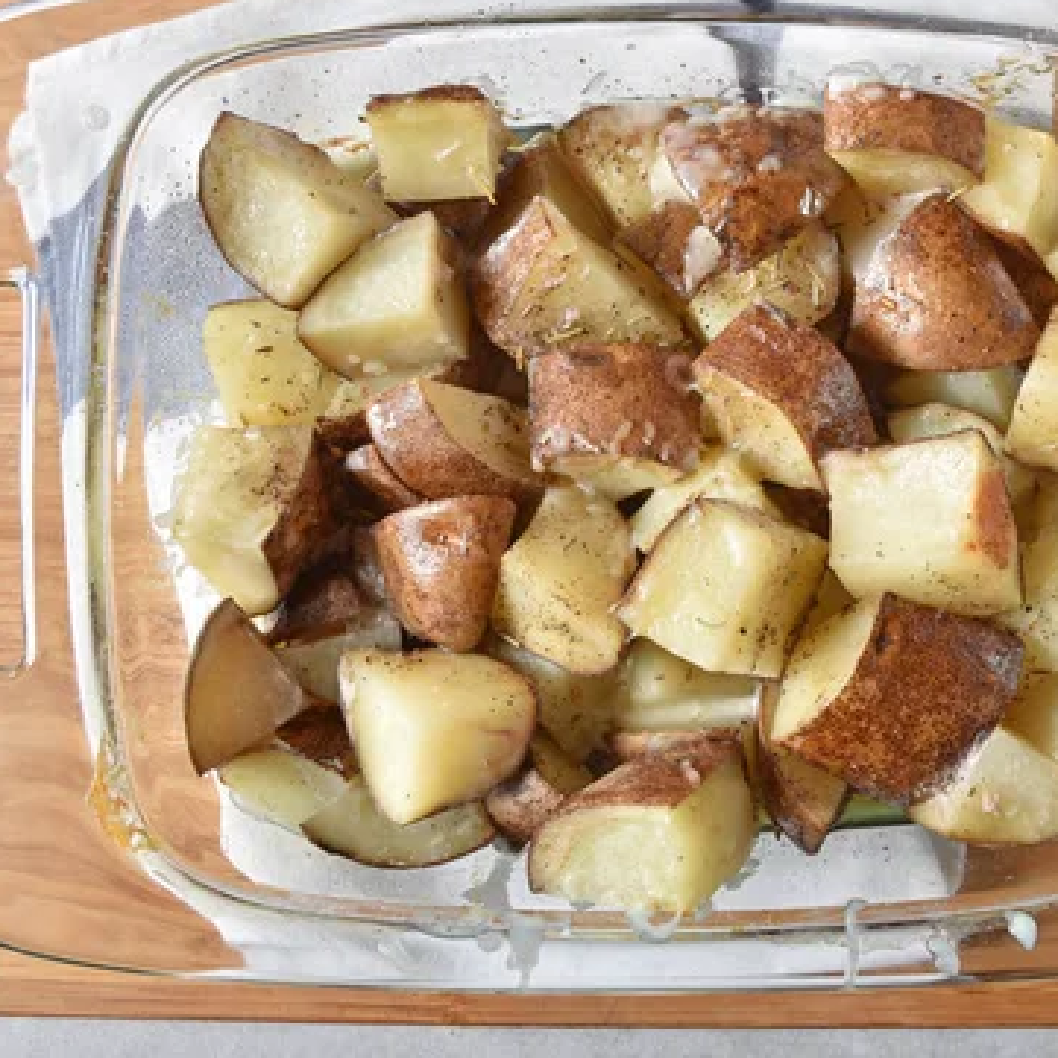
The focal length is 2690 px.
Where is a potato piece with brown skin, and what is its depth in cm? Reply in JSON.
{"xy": [895, 696], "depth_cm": 60.4}
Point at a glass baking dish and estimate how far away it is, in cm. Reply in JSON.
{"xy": [121, 385], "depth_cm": 67.7}
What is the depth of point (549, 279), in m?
0.629
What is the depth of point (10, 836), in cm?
65.1
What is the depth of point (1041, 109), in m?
0.682
